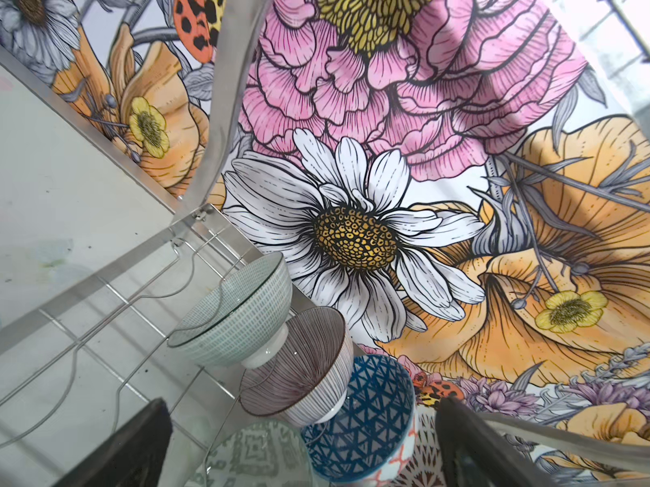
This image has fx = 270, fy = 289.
<question>I'd like the distance from the camera to the purple-lined bowl at (297, 366). Roughly is fine.</question>
<answer>27cm.</answer>
<question>Checking: how far is the blue geometric bowl at (364, 413) from the grey-green bowl at (233, 315)? Roughly is fine.</question>
<answer>19cm.</answer>
<question>For this image, determine the depth of the blue geometric bowl at (364, 413). Roughly is fine.</question>
<answer>28cm.</answer>
<question>please estimate depth for point (213, 37)
Roughly is fine.</question>
<answer>28cm.</answer>
<question>Along the viewing direction, how far away is the grey-green bowl at (233, 315)? Roughly is fine.</question>
<answer>17cm.</answer>
<question>From the camera, how far is point (300, 323)? Roughly is fine.</question>
<answer>29cm.</answer>
